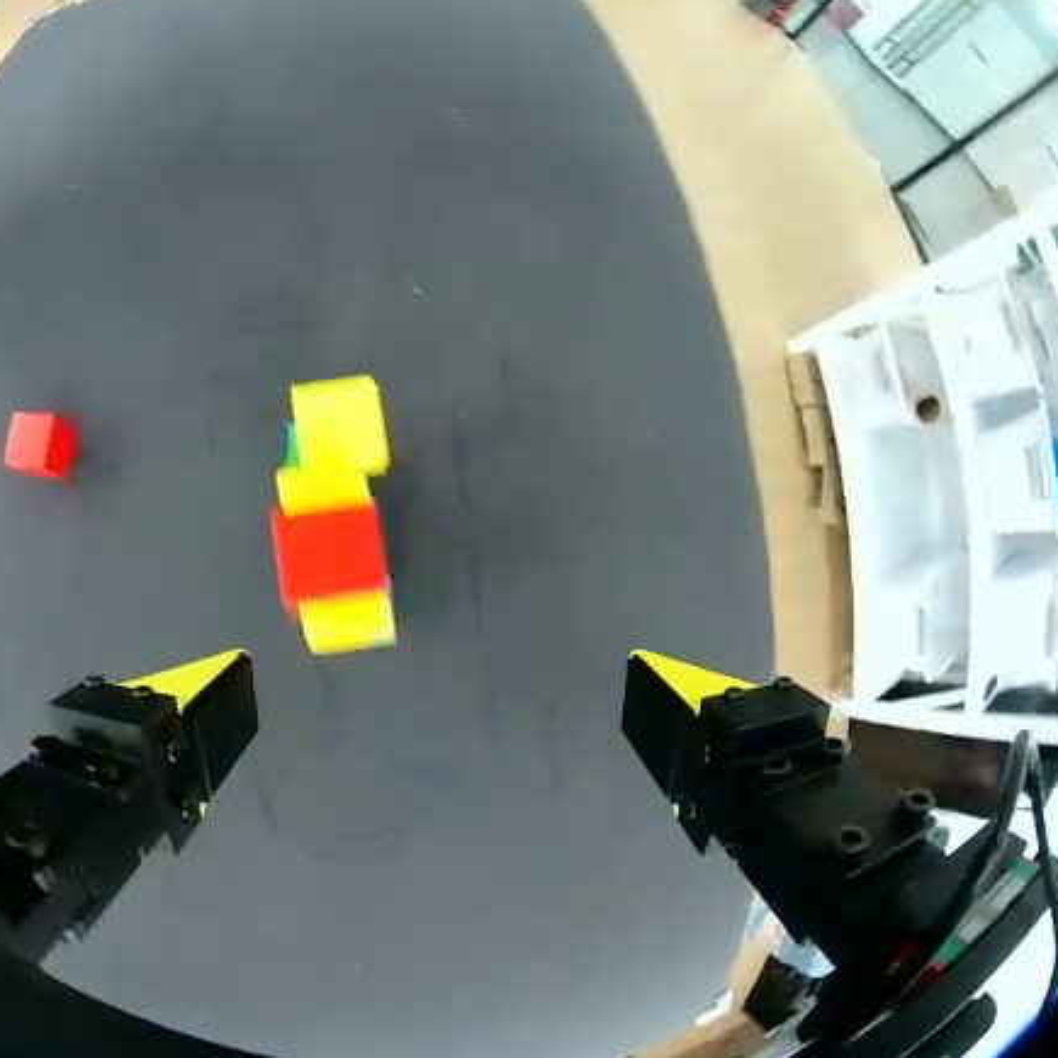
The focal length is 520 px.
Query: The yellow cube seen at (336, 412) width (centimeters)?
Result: 3.2 cm
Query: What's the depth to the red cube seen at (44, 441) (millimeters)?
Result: 200 mm
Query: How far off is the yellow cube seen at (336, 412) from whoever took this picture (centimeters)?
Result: 17.6 cm
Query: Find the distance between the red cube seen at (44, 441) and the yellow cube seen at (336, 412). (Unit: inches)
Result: 6.7 in
